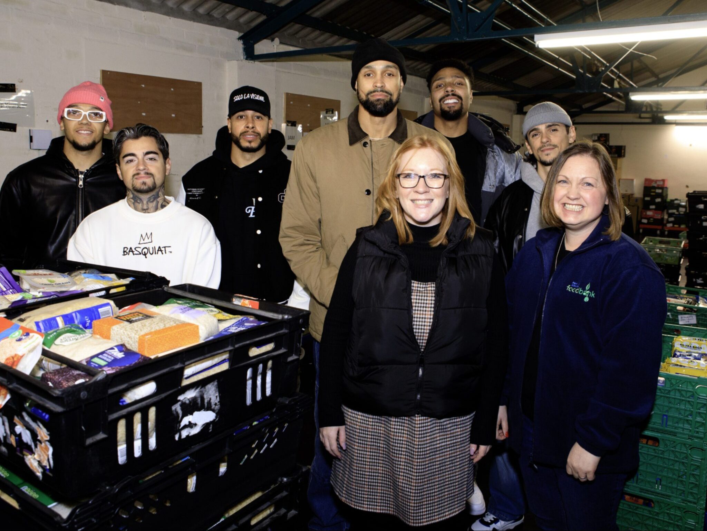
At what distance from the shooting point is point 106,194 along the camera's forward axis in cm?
298

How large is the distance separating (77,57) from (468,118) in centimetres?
386

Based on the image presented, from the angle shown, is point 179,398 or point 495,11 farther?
point 495,11

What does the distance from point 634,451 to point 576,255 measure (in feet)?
2.21

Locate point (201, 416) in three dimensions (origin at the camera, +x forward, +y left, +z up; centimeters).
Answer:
(128, 36, -36)

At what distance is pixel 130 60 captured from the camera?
213 inches

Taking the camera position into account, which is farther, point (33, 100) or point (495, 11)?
point (495, 11)

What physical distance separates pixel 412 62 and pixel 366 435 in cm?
920

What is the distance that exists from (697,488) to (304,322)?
213 centimetres

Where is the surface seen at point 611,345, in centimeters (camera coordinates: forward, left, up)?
(170, -81, -25)

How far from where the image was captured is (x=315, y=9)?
22.4 feet

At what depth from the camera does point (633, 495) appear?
2.62m

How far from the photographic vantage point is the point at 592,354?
5.74ft

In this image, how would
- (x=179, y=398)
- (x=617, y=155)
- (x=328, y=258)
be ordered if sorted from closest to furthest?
(x=179, y=398), (x=328, y=258), (x=617, y=155)

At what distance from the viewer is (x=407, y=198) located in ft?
5.78

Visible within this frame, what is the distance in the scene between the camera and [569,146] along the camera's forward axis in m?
1.87

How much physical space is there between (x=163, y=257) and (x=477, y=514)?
6.40ft

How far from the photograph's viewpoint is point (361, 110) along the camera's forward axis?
7.62ft

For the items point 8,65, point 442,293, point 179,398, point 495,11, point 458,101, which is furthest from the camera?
point 495,11

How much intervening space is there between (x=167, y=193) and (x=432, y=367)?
4.75m

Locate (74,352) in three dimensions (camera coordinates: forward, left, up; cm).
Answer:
(122, 63, -20)

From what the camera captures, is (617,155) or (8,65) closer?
(8,65)

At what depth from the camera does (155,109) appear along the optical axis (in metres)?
5.70
